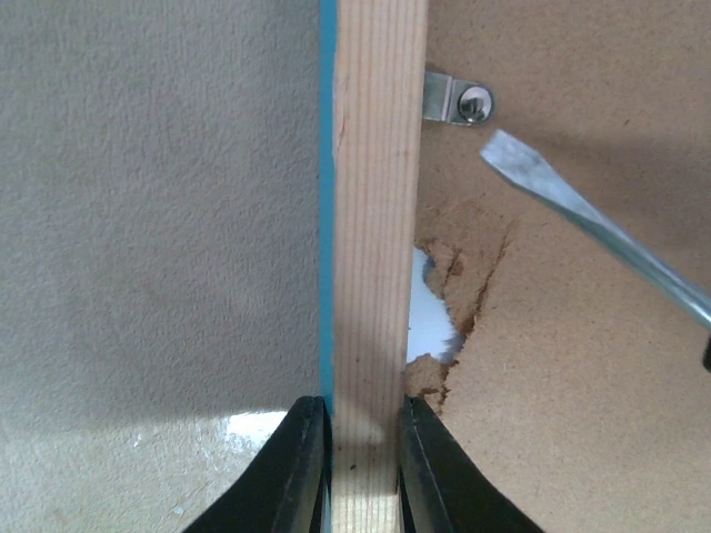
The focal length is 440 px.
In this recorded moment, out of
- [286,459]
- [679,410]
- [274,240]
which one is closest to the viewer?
[286,459]

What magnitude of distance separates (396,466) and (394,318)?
0.031 metres

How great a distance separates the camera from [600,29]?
0.287 ft

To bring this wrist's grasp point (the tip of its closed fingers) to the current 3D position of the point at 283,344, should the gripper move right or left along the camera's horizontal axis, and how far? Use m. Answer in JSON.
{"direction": "left", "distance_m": 0.018}

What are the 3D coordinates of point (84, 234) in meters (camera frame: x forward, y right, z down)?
(0.082, -0.052, -0.006)

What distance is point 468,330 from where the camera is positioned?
0.319ft

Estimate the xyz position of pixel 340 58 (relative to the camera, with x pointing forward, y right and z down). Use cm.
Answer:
(6.4, -0.2, -3.1)

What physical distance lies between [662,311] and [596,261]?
0.99 inches

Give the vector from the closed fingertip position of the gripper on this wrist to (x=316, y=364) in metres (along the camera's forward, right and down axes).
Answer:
(0.004, -0.011, -0.012)

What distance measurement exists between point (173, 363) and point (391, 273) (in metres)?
0.054

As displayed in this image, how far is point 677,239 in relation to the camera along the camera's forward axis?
10.1 centimetres

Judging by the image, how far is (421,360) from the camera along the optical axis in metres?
0.097

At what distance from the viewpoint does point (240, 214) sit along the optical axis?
0.286ft

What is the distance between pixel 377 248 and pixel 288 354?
40 millimetres

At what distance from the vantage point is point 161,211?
8.4cm

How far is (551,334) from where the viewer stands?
0.336ft

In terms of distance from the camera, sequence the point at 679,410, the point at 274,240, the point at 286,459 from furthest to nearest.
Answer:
the point at 679,410 → the point at 274,240 → the point at 286,459

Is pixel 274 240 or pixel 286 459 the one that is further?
pixel 274 240

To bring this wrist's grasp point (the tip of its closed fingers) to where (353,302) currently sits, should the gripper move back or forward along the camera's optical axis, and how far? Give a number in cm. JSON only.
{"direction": "back", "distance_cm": 2.4}

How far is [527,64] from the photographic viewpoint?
86 millimetres

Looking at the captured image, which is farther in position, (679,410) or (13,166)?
(679,410)

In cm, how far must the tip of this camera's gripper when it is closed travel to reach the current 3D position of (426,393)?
1.6

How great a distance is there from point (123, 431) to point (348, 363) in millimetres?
58

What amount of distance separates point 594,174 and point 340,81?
0.062 meters

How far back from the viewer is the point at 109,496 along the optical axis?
0.322ft

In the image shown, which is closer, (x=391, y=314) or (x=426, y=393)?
(x=391, y=314)

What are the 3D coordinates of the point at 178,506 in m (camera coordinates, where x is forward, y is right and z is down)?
(0.103, -0.043, 0.057)
